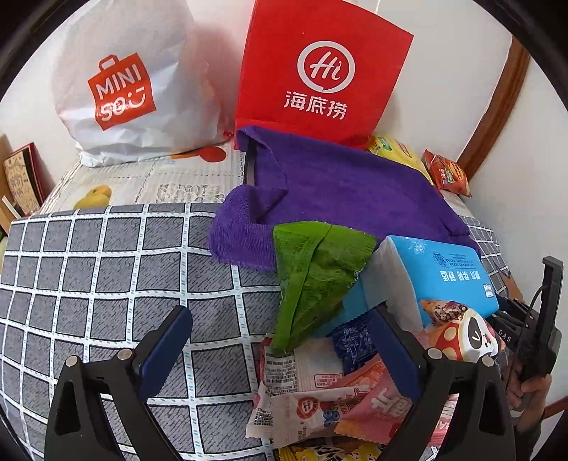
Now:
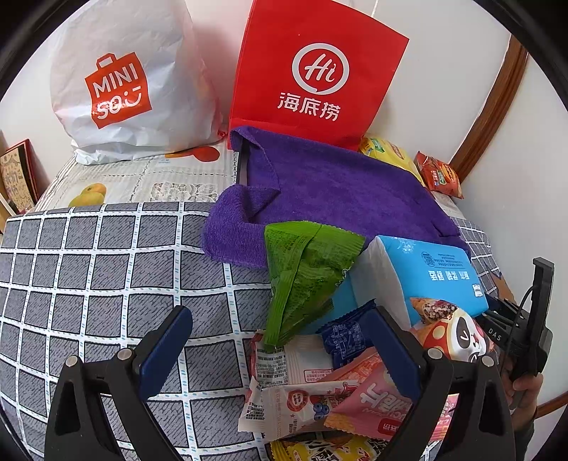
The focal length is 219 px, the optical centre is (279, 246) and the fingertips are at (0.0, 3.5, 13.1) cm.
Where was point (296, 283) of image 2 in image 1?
[307, 285]
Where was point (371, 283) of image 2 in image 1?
[383, 285]
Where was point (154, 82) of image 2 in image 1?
[158, 83]
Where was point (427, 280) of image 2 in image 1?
[439, 281]
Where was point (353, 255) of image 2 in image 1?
[365, 256]
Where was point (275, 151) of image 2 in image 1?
[282, 151]
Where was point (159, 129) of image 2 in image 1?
[164, 130]
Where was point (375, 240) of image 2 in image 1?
[386, 240]
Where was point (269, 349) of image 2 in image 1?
[278, 354]
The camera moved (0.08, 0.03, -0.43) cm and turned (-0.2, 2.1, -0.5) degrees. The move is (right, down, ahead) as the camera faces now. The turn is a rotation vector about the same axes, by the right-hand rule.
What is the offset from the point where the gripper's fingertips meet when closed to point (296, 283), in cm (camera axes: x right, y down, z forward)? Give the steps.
Same point in image 1: (307, 285)
Lens distortion: small
Corrected for the turn = (307, 285) rotated by (0.2, -2.1, 0.5) degrees = (299, 284)
Disparity in x = 299 - 296 = 3 px, too small to triangulate
Estimated depth ≈ 12.7 cm
Right of the camera = (x - centre x) · depth / focal length = (296 - 279) · 12.7 / 219 = 1.0 cm
Down from the camera = (y - centre y) · depth / focal length = (283 - 246) · 12.7 / 219 = 2.1 cm
Offset = (right, down, depth) - fingertips = (1.0, 2.1, 12.7) - (0.0, 3.5, 13.1) = (1.0, -1.4, -0.4) cm
Between the fingers? maybe
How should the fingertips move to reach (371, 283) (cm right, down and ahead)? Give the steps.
Same point in image 1: (383, 285)
Lens distortion: small
Corrected for the turn = (383, 285) rotated by (0.2, -2.1, 0.5) degrees = (373, 284)
Disparity in x = 373 - 371 = 2 px, too small to triangulate
Estimated depth ≈ 16.9 cm
Right of the camera ≈ 7.7 cm
Down from the camera ≈ 3.1 cm
Offset = (right, down, depth) - fingertips = (7.7, 3.1, 16.9) - (0.0, 3.5, 13.1) = (7.7, -0.4, 3.8) cm
Between the fingers? no
